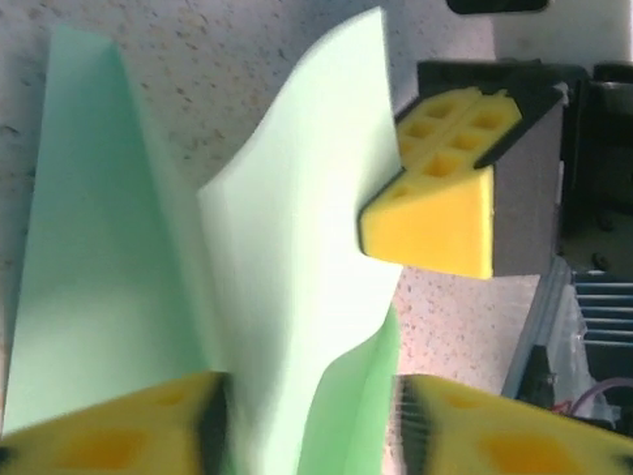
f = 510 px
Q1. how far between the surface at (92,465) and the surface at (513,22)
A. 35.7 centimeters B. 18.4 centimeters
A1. B. 18.4 centimeters

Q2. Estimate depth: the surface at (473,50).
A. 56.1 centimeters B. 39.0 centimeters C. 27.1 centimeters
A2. B. 39.0 centimeters

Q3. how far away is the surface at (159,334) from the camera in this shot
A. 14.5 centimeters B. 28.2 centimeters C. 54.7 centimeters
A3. A. 14.5 centimeters

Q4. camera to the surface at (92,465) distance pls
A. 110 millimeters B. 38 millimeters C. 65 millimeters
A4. C. 65 millimeters

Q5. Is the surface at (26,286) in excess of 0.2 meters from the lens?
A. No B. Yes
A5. A. No

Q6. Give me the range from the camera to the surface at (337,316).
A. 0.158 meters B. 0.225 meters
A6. A. 0.158 meters

